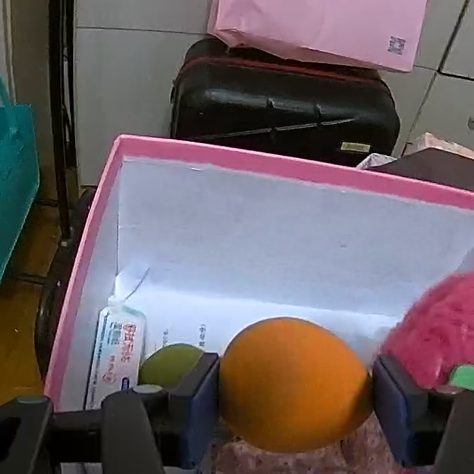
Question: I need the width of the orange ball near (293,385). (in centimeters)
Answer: about 3.8 centimetres

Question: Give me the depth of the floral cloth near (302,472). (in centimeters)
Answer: about 18.9 centimetres

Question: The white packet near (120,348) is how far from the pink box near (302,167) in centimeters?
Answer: about 11.7 centimetres

